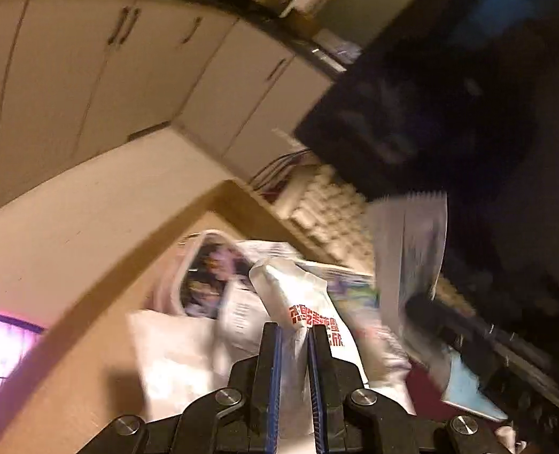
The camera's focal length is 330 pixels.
Question: Pick the farther one: point (331, 35) or point (20, 169).
Answer: point (331, 35)

Question: Need depth of point (169, 212) from the camera. [m]
Answer: 1.301

Question: So how far away from us is point (51, 383) in this picture (m)?
Answer: 0.127

Question: Between point (169, 212) and point (557, 304), how far is it (m)?
Answer: 1.300

Question: How much distance separates the camera from point (196, 263) (m)?
Answer: 0.188

Question: the depth at point (76, 331) (m)?
Answer: 0.146

Question: What's the distance from my viewpoint to point (557, 304) (m)?
Answer: 0.407

